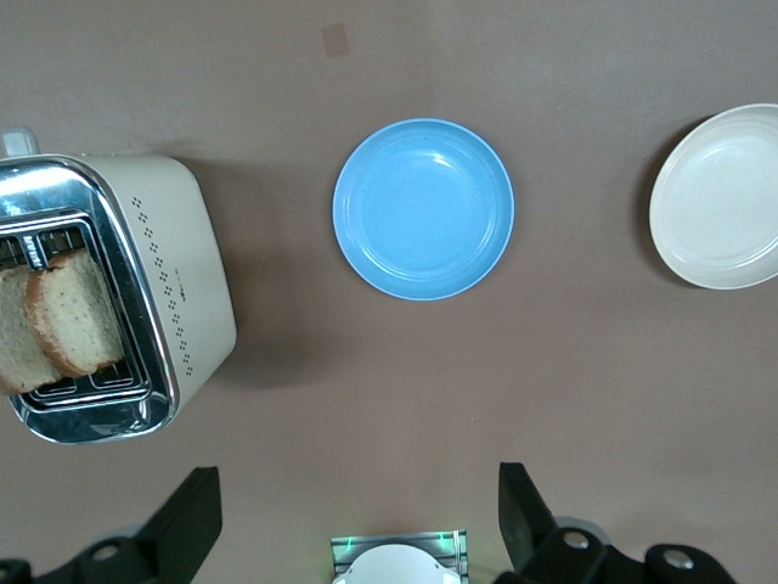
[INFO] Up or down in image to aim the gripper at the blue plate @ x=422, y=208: up
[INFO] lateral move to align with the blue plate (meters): 0.04 right
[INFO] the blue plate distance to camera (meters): 0.53
